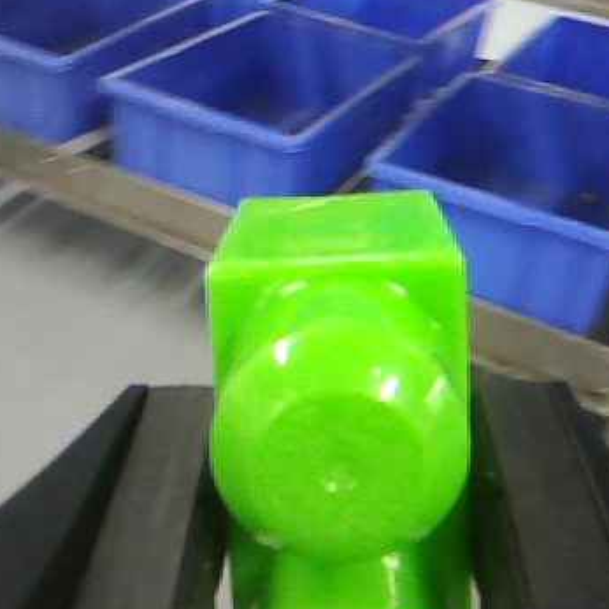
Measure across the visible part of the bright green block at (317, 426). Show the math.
Physical size ≈ 3.0 cm
Opposite edges: (210, 430), (469, 421)
Size in pixels = √((469 − 210)² + (430 − 421)²) = 259 px
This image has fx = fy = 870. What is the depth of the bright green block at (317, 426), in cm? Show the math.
Depth = focal length × physical size ÷ size in pixels = 870 × 3.0 ÷ 259 = 10.1 cm
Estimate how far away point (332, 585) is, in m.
0.10
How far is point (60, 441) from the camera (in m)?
1.40
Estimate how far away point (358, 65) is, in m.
1.60
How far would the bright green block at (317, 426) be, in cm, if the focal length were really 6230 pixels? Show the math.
Depth = focal length × physical size ÷ size in pixels = 6230 × 3.0 ÷ 259 = 72.2 cm
